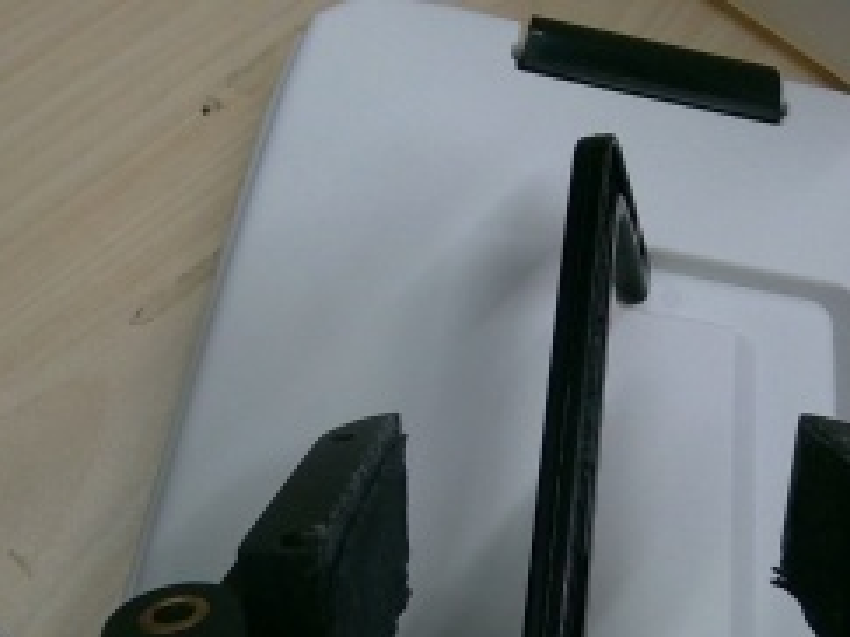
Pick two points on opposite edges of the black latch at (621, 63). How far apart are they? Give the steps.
True size ~ 6.9 cm
Edge pixels: (521, 41), (781, 98)
Size in pixels = sqrt((781 - 521)**2 + (98 - 41)**2) = 266 px
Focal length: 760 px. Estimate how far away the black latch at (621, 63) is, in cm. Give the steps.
Depth = focal length * true size / size in pixels = 760 * 6.9 / 266 = 19.7 cm
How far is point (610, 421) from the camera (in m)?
0.162
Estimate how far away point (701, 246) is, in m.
0.179
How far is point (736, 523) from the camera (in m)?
0.160
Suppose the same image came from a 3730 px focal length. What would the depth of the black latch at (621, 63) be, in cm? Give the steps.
Depth = focal length * true size / size in pixels = 3730 * 6.9 / 266 = 96.8 cm
